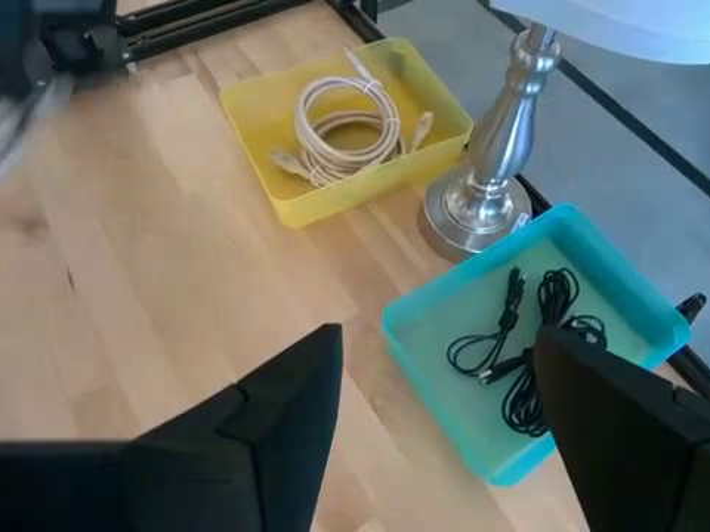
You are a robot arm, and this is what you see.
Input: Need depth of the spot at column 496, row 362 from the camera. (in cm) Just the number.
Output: 48.4
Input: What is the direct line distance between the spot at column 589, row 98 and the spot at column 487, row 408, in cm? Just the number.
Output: 179.6
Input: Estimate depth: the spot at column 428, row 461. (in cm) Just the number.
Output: 44.7
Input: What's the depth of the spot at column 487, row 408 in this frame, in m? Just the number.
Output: 0.466
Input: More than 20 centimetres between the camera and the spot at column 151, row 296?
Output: yes
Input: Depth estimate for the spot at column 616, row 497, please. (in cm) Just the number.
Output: 7.2
